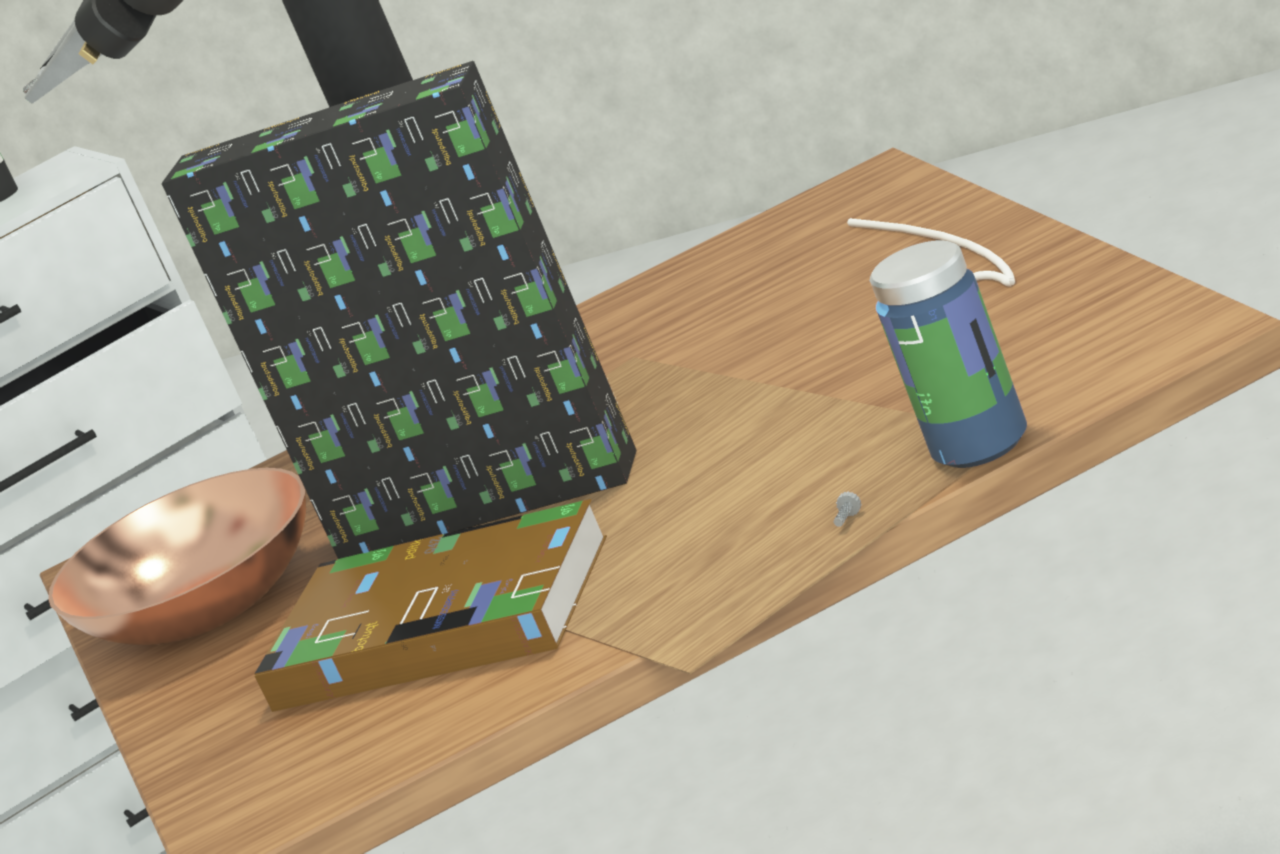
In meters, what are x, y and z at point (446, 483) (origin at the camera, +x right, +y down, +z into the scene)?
(-0.125, 0.037, 1.917)

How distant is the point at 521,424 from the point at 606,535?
10.2 cm

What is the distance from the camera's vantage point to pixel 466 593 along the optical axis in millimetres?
1774

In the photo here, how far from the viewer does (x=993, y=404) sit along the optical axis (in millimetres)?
1719

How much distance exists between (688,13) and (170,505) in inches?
111.64

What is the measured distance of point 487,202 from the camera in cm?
182.4

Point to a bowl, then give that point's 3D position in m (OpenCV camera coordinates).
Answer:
(184, 558), at (-0.313, 0.090, 2.030)

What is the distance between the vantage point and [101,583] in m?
2.006

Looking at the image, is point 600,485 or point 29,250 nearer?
point 600,485

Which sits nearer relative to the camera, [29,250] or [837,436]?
[837,436]

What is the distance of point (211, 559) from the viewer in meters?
2.026

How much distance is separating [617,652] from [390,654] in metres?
0.147

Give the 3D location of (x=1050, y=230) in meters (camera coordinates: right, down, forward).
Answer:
(0.280, -0.134, 2.017)

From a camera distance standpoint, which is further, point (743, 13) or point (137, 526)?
point (743, 13)

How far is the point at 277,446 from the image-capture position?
475.3cm

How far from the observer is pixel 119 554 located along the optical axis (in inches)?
79.70

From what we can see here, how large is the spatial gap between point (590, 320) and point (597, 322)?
1.1cm

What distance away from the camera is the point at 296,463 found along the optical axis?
1.926m

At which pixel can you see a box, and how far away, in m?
[403, 313], 1.866 m
